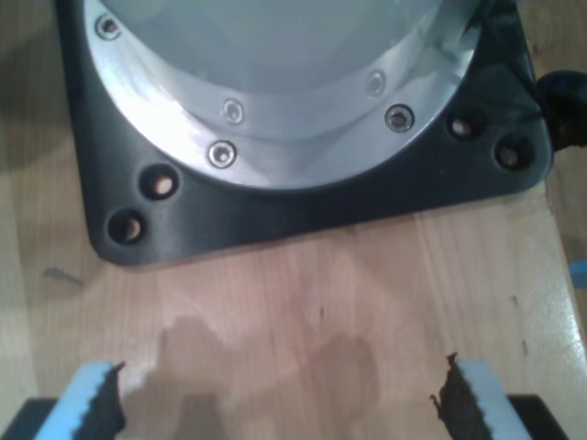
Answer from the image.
> Of the black base plate seen at (276, 215) and the spot at pixel (304, 45), which is a longer way from the camera?
The black base plate seen at (276, 215)
> Say the depth of the spot at pixel (527, 93). Use mm.
176 mm
> Depth of the spot at pixel (98, 213) from the viewer (mm)?
178 mm
> How far from the camera would you say the spot at pixel (384, 412) is (mm)?
171 mm
> How far back from the lens is the spot at pixel (524, 128) (mm)?
176 mm
> How far away does the spot at pixel (319, 345) sit from the point where this was shot (mm)?
175 mm
> Has the spot at pixel (204, 348) got more than 100 mm of space between it and the camera? Return a boolean.
True
